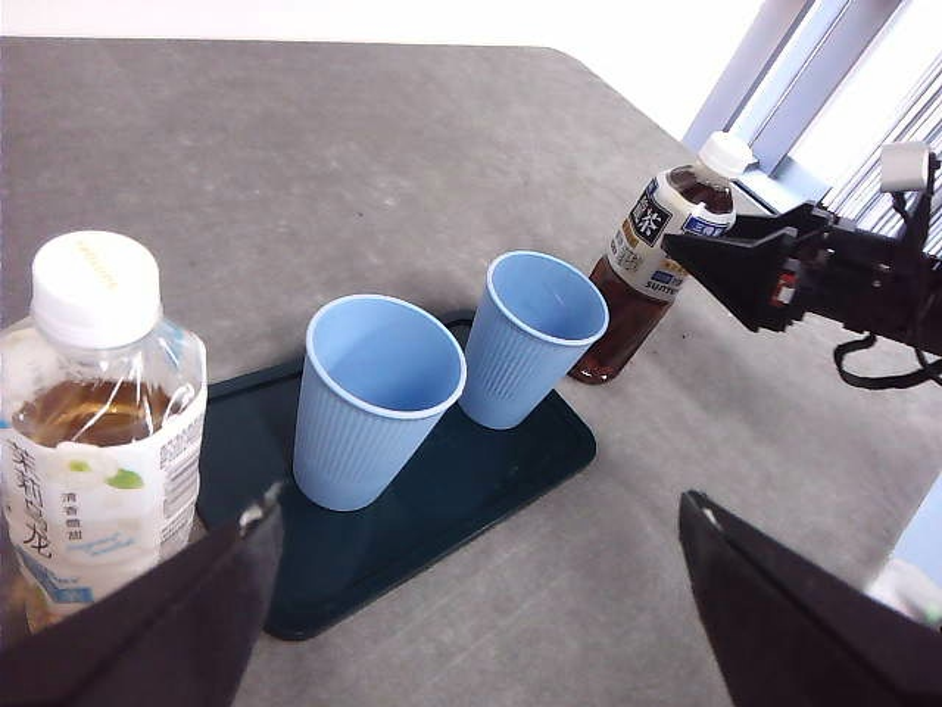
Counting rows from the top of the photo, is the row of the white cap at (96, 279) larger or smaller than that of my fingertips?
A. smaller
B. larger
A
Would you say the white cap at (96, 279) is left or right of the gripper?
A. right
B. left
B
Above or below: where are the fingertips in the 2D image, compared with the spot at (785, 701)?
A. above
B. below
A
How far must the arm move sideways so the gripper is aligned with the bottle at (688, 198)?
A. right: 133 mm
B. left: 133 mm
A
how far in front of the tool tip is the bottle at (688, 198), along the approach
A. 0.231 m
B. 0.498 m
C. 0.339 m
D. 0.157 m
C
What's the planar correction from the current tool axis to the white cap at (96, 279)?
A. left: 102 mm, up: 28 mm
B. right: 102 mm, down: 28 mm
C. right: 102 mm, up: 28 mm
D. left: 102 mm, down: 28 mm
A
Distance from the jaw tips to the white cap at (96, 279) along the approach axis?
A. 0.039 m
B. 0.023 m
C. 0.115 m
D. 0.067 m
D
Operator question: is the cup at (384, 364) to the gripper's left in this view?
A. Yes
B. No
A
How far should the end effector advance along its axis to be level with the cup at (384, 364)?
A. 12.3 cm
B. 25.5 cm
B
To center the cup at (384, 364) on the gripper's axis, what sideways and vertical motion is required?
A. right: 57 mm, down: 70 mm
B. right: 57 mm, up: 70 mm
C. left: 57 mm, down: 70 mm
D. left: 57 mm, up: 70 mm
C
